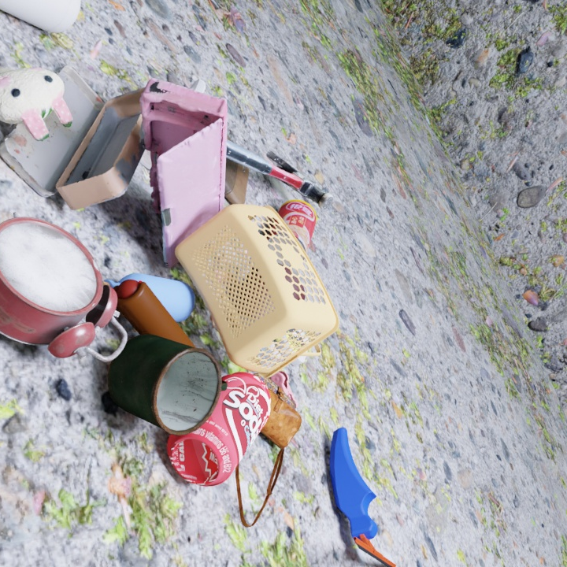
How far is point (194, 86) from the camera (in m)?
0.919
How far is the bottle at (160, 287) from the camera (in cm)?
79.1
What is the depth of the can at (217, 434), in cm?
78.5
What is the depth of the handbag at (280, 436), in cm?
86.6
